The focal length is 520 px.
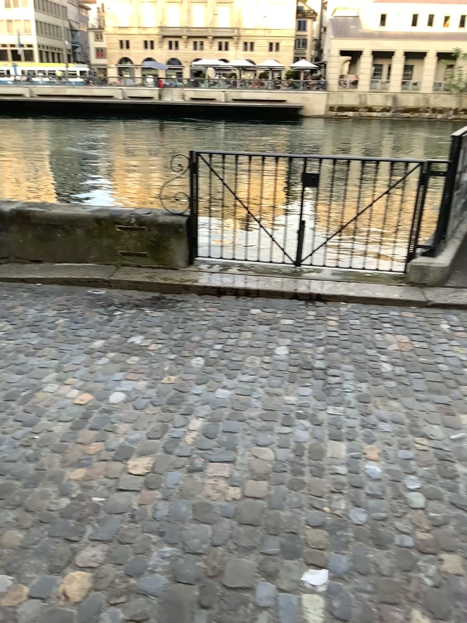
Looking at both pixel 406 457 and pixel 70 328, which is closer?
pixel 406 457

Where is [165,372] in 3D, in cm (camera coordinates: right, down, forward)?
(-41, 38, 311)

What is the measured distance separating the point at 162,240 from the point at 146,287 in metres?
0.50

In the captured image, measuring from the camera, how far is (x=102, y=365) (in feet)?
10.4

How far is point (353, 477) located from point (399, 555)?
425 millimetres

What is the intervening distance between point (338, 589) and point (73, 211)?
4063 mm

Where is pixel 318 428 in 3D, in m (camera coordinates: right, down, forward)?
(0.42, 0.59, 2.56)

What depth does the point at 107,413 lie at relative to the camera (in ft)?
8.74

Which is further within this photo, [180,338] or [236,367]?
[180,338]

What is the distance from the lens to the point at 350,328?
148 inches

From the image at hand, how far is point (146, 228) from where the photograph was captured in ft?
15.6

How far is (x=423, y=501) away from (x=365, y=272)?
2909 mm

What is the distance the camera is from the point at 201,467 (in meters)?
2.27

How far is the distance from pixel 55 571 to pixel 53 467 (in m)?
0.59

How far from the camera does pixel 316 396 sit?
9.35ft

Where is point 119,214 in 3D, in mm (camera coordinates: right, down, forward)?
(-1058, -876, 4766)

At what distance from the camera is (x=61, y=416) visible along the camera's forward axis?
2.63 m

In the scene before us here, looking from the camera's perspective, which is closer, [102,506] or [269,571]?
[269,571]

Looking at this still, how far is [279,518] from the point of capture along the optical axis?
1.98 m

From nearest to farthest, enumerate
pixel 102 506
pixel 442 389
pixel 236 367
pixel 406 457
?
pixel 102 506 → pixel 406 457 → pixel 442 389 → pixel 236 367

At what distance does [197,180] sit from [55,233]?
4.64 ft

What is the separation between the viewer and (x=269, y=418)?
264 cm

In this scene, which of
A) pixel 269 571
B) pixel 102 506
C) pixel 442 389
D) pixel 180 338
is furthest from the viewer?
pixel 180 338
